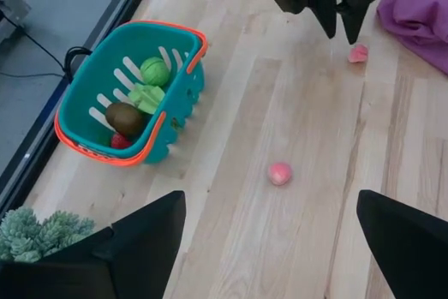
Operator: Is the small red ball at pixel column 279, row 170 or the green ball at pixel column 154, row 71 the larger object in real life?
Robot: green ball
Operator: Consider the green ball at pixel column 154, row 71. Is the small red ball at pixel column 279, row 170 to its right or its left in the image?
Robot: right
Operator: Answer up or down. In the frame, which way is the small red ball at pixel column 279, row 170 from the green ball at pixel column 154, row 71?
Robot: down
